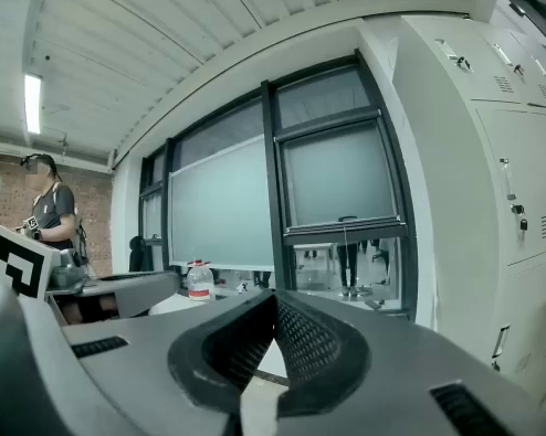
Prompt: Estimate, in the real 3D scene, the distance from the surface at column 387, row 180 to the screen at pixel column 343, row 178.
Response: 31.0 cm

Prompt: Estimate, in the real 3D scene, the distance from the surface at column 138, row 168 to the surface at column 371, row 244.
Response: 350.4 cm

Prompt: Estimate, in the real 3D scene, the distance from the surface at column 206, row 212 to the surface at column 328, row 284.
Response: 137.1 cm

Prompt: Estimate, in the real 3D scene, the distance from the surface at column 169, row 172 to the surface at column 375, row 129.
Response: 243.6 cm

